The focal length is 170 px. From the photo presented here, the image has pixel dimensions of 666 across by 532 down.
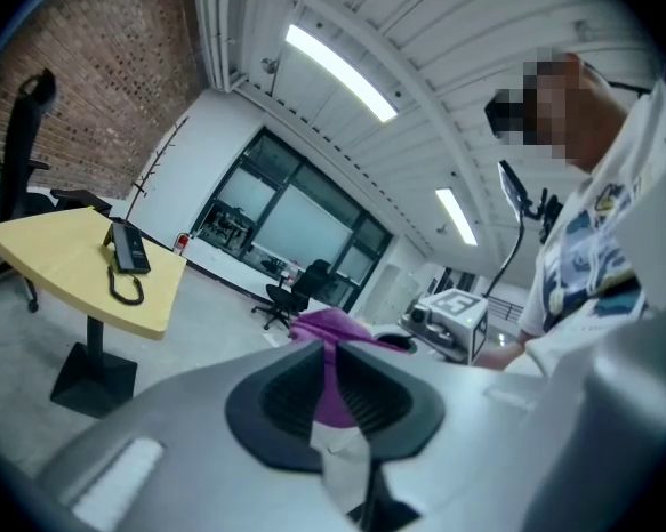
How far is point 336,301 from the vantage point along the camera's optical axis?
3703 millimetres

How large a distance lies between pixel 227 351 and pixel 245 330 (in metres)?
0.44

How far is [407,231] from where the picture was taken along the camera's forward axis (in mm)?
3608

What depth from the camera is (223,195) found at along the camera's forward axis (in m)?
2.29

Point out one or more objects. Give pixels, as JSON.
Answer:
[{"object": "telephone", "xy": [128, 249]}, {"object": "cloth", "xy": [333, 327]}]

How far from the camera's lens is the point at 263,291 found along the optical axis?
8.972 ft

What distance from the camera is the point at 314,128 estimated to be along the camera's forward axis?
2.23m

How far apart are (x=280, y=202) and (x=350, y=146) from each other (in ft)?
4.73

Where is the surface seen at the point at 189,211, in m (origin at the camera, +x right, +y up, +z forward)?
(-2.004, 0.749, 1.894)

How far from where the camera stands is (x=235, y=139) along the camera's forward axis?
194.6cm

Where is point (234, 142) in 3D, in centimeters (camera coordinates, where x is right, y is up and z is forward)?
(-142.4, 181.3, 194.9)

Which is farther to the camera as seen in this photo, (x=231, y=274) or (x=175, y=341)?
(x=231, y=274)

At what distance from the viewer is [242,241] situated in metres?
2.58

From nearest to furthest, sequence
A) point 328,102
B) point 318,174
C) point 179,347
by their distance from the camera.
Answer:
1. point 179,347
2. point 328,102
3. point 318,174

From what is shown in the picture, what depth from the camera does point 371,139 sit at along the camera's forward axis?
1.95 m

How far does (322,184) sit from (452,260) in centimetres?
338.2

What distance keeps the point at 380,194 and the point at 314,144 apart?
151.1 centimetres

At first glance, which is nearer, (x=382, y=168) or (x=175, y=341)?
(x=175, y=341)
